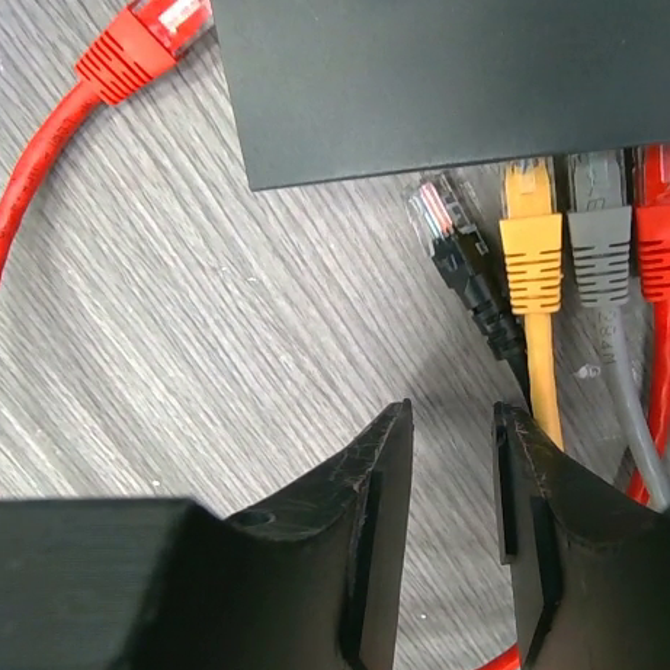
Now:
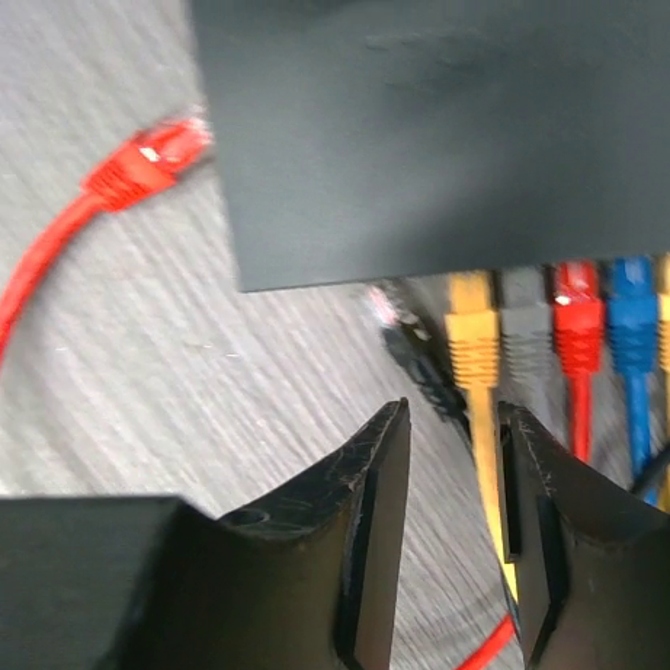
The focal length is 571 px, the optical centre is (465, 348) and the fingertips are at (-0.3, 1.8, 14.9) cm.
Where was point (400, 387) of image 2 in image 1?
[446, 317]
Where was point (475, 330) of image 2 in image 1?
[536, 240]
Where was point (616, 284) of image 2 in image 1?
out of view
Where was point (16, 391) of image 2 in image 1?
[27, 320]
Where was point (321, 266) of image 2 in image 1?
[346, 156]
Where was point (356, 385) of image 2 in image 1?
[393, 315]
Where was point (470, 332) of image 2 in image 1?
[529, 242]
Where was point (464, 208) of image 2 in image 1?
[522, 73]
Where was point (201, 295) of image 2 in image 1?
[216, 207]
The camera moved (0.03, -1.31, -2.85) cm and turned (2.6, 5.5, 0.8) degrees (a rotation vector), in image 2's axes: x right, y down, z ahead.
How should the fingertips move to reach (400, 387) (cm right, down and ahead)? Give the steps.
In image 1: (446, 317)
Lens distortion: small
With the camera's turn undone = (446, 317) rotated by (-2.6, -5.5, -0.8) degrees = (391, 343)
Parallax in y = 343 - 387 = -44 px
Pixels from centre = 343 - 348 = -5 px
Depth = (focal length * move down - pixels from centre * move ahead) / parallax = (571 * (-1.31) - (-5) * (-2.85)) / (-44) = (-748.01 - 14.25) / (-44) = -762.26 / (-44) = 17.3 cm
Right of the camera = (x - centre x) * depth / focal length = (400 - 465) * 17.3 / 571 = -2.0 cm
Down from the camera = (y - centre y) * depth / focal length = (387 - 348) * 17.3 / 571 = 1.2 cm
From the fingertips = (right, down, depth) - fingertips = (-2.0, 1.2, 17.3) - (-0.3, 1.8, 14.9) = (-1.7, -0.6, 2.4) cm
Between the fingers? no
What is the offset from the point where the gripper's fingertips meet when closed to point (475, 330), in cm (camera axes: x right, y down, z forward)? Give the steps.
In image 1: (536, 240)
Lens distortion: small
With the camera's turn undone = (536, 240) rotated by (-2.6, -5.5, -0.8) degrees = (479, 267)
Parallax in y = 267 - 330 = -63 px
Pixels from centre = 267 - 348 = -81 px
Depth = (focal length * move down - pixels from centre * move ahead) / parallax = (571 * (-1.31) - (-81) * (-2.85)) / (-63) = (-748.01 - 230.85) / (-63) = -978.86 / (-63) = 15.5 cm
Right of the camera = (x - centre x) * depth / focal length = (475 - 465) * 15.5 / 571 = 0.3 cm
Down from the camera = (y - centre y) * depth / focal length = (330 - 348) * 15.5 / 571 = -0.5 cm
From the fingertips = (right, down, depth) - fingertips = (0.3, -0.5, 15.5) - (-0.3, 1.8, 14.9) = (0.6, -2.3, 0.6) cm
Between the fingers? no
